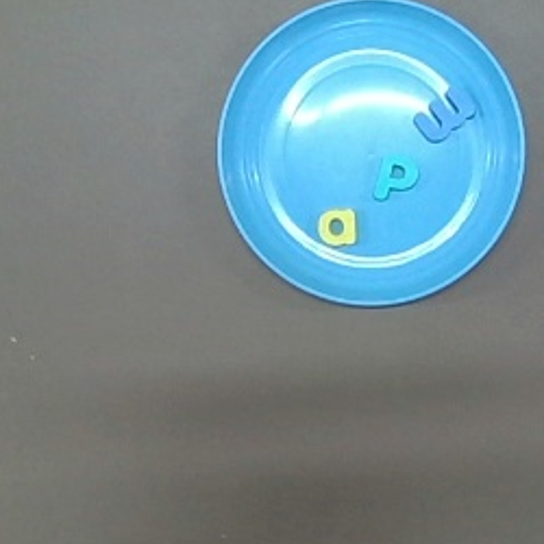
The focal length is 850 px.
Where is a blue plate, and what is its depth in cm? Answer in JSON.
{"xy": [371, 129], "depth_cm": 55.8}
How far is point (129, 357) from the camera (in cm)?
58.4
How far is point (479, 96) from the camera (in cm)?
54.9
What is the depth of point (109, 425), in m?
0.59
